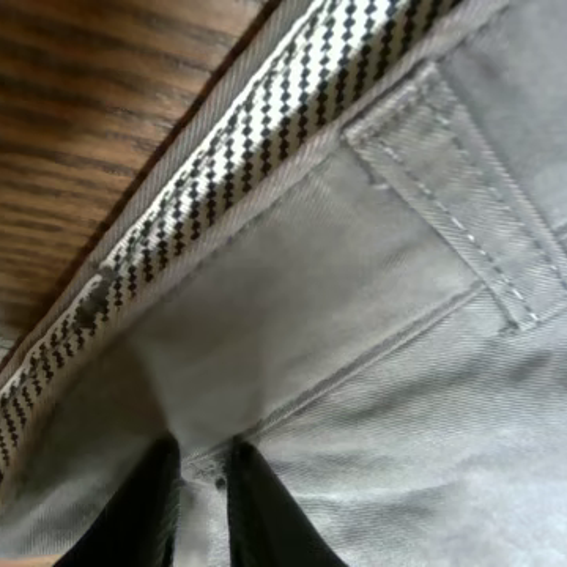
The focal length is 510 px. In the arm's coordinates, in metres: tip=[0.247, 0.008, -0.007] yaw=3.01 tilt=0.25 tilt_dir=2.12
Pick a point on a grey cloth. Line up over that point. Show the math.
Grey cloth: pixel (429, 322)
Spot straight below the gripper: (201, 454)
Error right in the picture ≈ 0.040 m
Error up in the picture ≈ 0.027 m
Picture right, in the arm's axes = (cos(yaw), sin(yaw)) = (cos(3.01), sin(3.01)) = (-0.991, 0.131)
Picture up, in the arm's axes = (-sin(yaw), cos(yaw)) = (-0.131, -0.991)
Move = error right · picture right + error up · picture up = 0.040 · (-0.991, 0.131) + 0.027 · (-0.131, -0.991) = (-0.043, -0.022) m
Goal = tip + move = (0.247, 0.008) + (-0.043, -0.022) = (0.204, -0.014) m
Length of the move = √((-0.043)² + (-0.022)²) = 0.048 m
Already lined up (within 0.02 m)? 0.048 ≥ 0.02, so no
